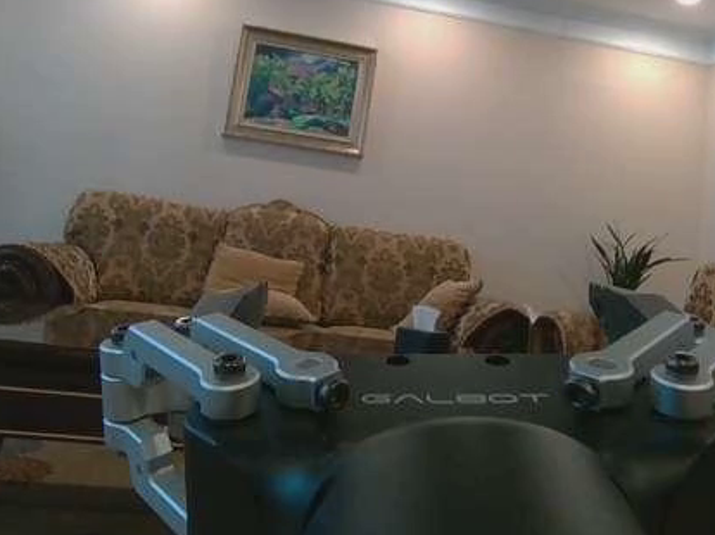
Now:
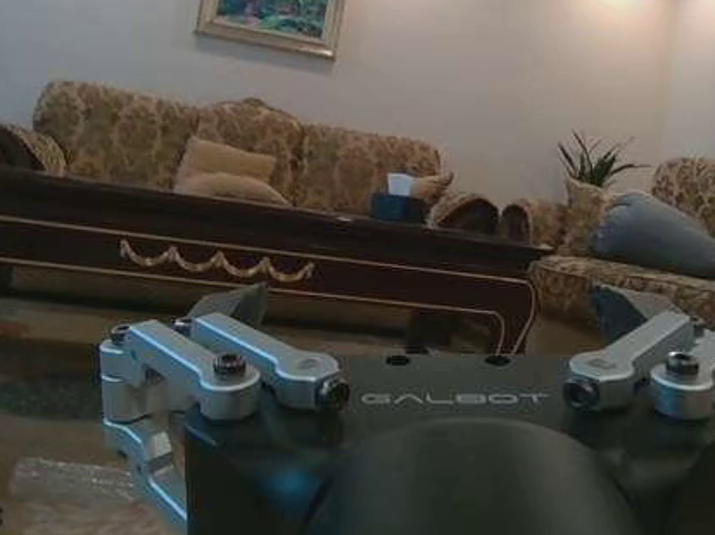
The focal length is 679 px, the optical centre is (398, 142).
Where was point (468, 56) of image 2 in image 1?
[496, 148]
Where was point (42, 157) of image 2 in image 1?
[70, 276]
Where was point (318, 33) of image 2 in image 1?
[344, 131]
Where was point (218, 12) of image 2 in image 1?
[245, 115]
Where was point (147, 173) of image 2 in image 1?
[175, 283]
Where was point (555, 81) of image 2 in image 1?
[585, 171]
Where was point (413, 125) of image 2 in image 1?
[442, 221]
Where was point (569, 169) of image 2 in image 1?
[602, 262]
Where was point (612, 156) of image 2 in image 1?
[648, 249]
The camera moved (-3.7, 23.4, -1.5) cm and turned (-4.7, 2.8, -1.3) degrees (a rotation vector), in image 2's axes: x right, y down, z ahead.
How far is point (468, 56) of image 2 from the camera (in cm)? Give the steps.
In image 1: (496, 148)
Lens distortion: small
With the camera's turn undone = (496, 148) rotated by (4.7, -2.8, 1.3) degrees = (463, 94)
Shift in y = 94 - 56 = 38 px
Pixels from centre = 94 - 142 = -48 px
Depth = (focal length * move down - pixels from centre * move ahead) / shift = (679 * 23.4 - (-48) * (-1.5)) / 38 = (15888.6 - 72) / 38 = 15816.6 / 38 = 416.2 cm
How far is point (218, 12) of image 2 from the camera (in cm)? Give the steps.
In image 1: (245, 115)
Lens distortion: small
With the camera's turn undone = (245, 115) rotated by (4.7, -2.8, 1.3) degrees = (210, 54)
Shift in y = 54 - 12 = 42 px
Pixels from centre = 54 - 142 = -88 px
Depth = (focal length * move down - pixels from centre * move ahead) / shift = (679 * 23.4 - (-88) * (-1.5)) / 42 = (15888.6 - 132) / 42 = 15756.6 / 42 = 375.2 cm
